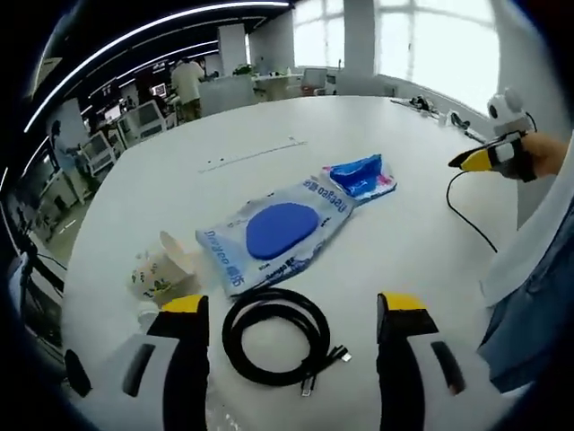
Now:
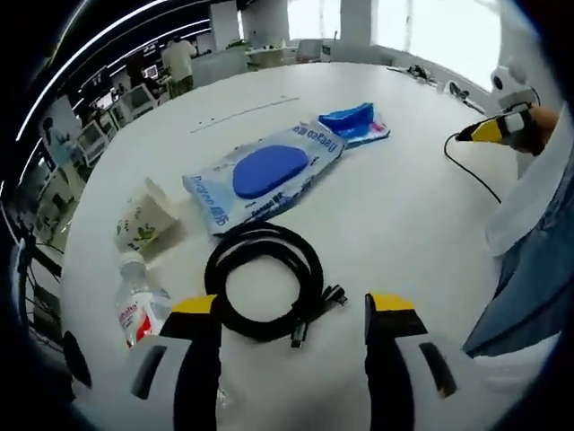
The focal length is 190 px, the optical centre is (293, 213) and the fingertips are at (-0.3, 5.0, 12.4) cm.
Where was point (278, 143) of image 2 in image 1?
[290, 200]
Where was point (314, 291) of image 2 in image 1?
[322, 350]
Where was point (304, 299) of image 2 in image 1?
[313, 357]
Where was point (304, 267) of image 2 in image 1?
[313, 328]
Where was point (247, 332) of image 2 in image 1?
[260, 380]
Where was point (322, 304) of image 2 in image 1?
[328, 361]
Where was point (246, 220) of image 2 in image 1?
[260, 283]
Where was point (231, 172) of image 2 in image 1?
[244, 230]
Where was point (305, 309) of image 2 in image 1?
[314, 366]
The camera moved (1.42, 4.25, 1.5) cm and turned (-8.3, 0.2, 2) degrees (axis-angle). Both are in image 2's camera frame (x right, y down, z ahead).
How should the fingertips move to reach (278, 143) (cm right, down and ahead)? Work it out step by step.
Match in image 1: (290, 200)
Lens distortion: too large to triangulate
Estimated depth ≈ 27.3 cm
Right of the camera ≈ -2.3 cm
Down from the camera ≈ -10.6 cm
From the fingertips = (right, down, depth) - fingertips = (-2.3, -10.6, 27.3) - (-0.3, 5.0, 12.4) = (-2.0, -15.6, 14.9) cm
Between the fingers? no
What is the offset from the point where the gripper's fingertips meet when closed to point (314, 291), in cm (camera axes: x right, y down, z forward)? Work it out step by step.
Match in image 1: (322, 350)
Lens distortion: too large to triangulate
Estimated depth ≈ 14.6 cm
Right of the camera ≈ 1.7 cm
Down from the camera ≈ 6.5 cm
From the fingertips = (right, down, depth) - fingertips = (1.7, 6.5, 14.6) - (-0.3, 5.0, 12.4) = (2.0, 1.5, 2.2) cm
Between the fingers? no
